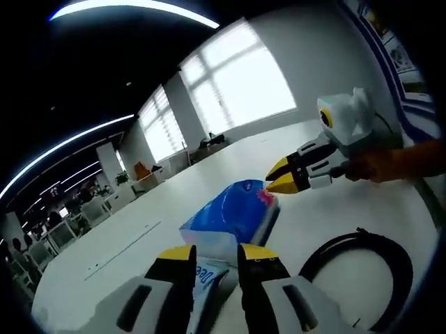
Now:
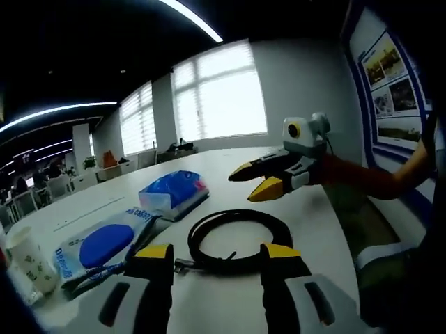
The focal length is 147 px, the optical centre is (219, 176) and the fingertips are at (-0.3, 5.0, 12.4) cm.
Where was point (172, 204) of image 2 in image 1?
[239, 241]
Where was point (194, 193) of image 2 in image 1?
[265, 213]
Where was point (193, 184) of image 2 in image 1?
[258, 197]
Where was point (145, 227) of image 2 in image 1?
[207, 298]
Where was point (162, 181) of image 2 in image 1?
[213, 209]
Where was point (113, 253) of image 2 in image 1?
out of view
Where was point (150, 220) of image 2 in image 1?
[212, 284]
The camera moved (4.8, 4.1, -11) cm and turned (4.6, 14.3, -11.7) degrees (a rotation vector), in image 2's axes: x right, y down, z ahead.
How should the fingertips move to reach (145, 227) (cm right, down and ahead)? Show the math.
In image 1: (207, 298)
Lens distortion: too large to triangulate
Depth: about 20.2 cm
Right of the camera: about -11.8 cm
Down from the camera: about 8.2 cm
From the fingertips = (right, down, depth) - fingertips = (-11.8, 8.2, 20.2) - (-0.3, 5.0, 12.4) = (-11.5, 3.2, 7.8) cm
Between the fingers? no
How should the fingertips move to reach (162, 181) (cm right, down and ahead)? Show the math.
In image 1: (213, 209)
Lens distortion: small
With the camera's turn undone = (213, 209) rotated by (-4.6, -14.3, 11.7) degrees = (166, 218)
Shift in y = 218 - 181 = 37 px
Pixels from centre = 218 - 176 = 42 px
Depth = (focal length * move down - pixels from centre * move ahead) / shift = (147 * 4.1 - 42 * (-11)) / 37 = (602.7 - (-462)) / 37 = 1064.7 / 37 = 28.8 cm
Right of the camera: about -12.0 cm
Down from the camera: about 1.2 cm
From the fingertips = (right, down, depth) - fingertips = (-12.0, 1.2, 28.8) - (-0.3, 5.0, 12.4) = (-11.7, -3.8, 16.4) cm
Between the fingers? no
